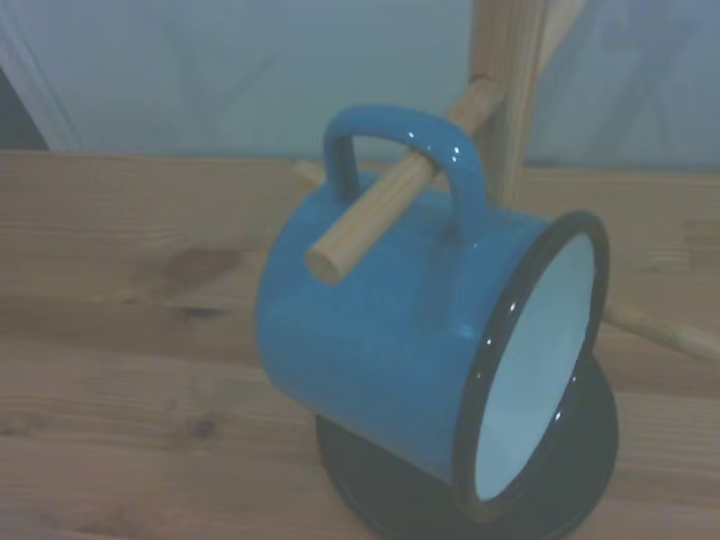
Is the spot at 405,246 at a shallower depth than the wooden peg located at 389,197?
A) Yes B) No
B)
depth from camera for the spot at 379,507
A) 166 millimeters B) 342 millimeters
B)
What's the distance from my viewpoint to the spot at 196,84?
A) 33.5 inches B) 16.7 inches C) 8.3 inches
A)
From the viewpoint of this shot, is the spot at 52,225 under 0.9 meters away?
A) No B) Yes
B)
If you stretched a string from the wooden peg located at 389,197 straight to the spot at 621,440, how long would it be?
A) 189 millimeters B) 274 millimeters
B)
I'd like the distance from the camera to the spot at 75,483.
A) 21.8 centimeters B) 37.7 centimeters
B)
